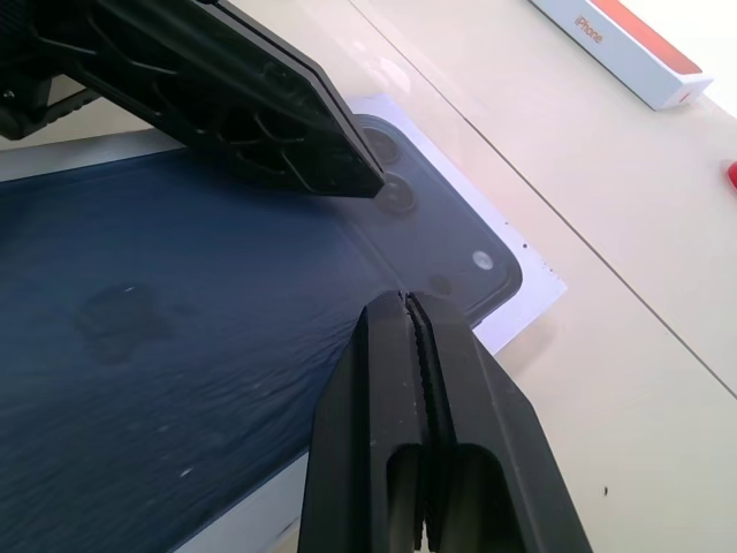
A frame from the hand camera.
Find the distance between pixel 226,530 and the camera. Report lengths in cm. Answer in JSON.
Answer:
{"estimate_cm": 7.3}
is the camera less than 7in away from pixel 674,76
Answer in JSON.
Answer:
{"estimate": false}
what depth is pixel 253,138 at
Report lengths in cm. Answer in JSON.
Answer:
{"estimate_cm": 11.3}
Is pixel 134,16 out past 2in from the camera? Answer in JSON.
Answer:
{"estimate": true}
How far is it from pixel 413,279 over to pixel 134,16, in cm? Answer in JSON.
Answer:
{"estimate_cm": 8.6}
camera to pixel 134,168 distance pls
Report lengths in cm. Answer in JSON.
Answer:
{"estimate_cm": 11.0}
